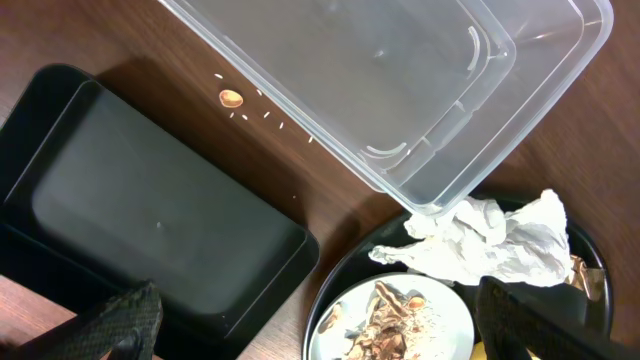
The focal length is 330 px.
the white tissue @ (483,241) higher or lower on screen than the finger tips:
higher
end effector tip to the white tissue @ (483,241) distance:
27.6 centimeters
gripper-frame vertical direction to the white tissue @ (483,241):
down
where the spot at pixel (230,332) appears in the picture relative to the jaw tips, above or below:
below
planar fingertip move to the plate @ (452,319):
right: 14.7 centimeters; down: 22.7 centimeters
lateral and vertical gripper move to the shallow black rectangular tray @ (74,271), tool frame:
left: 24.3 centimeters; down: 14.7 centimeters
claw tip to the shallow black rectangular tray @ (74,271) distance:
33.3 centimeters
